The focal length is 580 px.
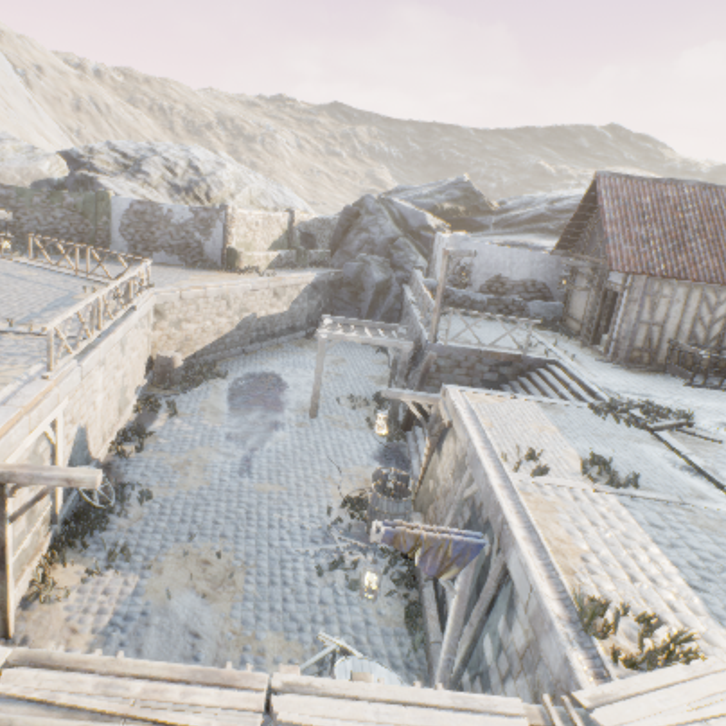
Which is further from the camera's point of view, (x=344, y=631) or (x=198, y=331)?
(x=198, y=331)

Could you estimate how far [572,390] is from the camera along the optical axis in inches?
652

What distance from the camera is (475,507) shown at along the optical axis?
1046cm

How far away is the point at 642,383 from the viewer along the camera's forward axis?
17385 millimetres

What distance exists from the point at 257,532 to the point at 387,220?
2540 centimetres

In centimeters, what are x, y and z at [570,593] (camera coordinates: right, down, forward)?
(232, 261, 682)

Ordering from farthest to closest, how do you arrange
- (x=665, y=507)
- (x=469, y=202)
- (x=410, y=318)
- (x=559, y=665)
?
(x=469, y=202)
(x=410, y=318)
(x=665, y=507)
(x=559, y=665)

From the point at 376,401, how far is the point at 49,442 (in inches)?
519

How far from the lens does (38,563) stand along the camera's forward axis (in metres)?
10.4

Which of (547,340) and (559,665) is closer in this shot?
(559,665)

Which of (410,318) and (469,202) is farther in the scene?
(469,202)

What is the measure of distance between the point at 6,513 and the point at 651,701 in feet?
27.5

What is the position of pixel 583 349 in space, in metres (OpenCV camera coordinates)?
(7.65, -0.50, 21.09)

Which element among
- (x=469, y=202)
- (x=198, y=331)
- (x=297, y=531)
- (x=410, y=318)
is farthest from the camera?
(x=469, y=202)

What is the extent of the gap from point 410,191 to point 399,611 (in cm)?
3556

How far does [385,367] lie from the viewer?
2750 cm

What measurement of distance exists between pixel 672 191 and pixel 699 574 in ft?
53.8

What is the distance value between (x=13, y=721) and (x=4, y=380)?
8280 mm

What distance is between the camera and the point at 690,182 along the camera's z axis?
20676 millimetres

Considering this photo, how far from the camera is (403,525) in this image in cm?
827

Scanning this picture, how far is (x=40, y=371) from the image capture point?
1121cm

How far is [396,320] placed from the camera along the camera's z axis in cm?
3178

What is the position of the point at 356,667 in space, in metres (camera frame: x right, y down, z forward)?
(-0.11, 3.78, 7.25)
